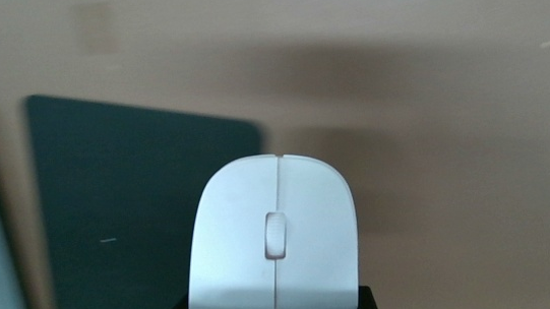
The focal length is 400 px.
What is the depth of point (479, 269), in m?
0.273
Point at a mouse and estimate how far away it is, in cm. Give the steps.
Pixel: (273, 265)
Edge pixels: (190, 274), (357, 274)
Apparent span = 357 - 190 = 167 px
Real span ≈ 5.8 cm
Depth = focal length × real span / apparent span = 400 × 5.8 / 167 = 13.9 cm
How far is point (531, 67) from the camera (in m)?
0.224
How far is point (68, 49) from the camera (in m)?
0.243
